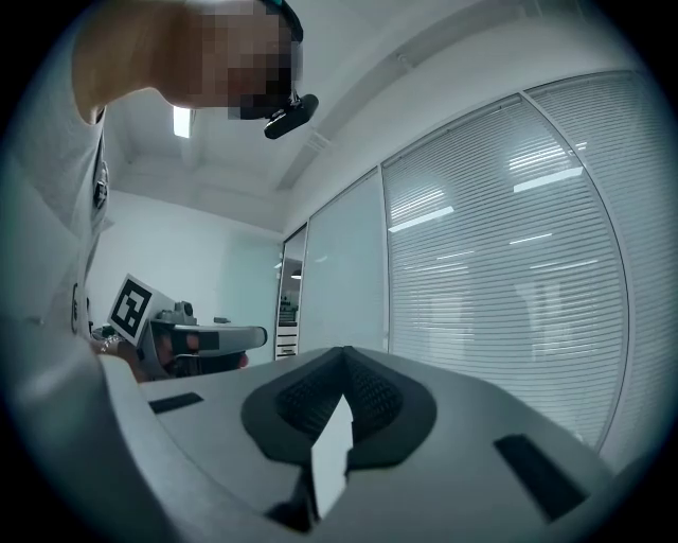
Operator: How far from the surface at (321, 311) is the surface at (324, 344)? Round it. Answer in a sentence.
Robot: The distance is about 0.3 metres.
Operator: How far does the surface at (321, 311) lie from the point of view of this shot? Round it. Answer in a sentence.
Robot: Its depth is about 1.4 metres.
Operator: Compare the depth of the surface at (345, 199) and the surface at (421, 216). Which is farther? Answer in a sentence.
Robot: It would be the surface at (345, 199).
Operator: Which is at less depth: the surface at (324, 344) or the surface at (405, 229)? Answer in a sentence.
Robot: The closer one is the surface at (405, 229).
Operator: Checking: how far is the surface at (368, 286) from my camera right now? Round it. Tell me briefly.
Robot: Somewhere near 1.0 metres.
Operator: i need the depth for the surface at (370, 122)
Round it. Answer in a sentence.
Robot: Its depth is about 1.3 metres.
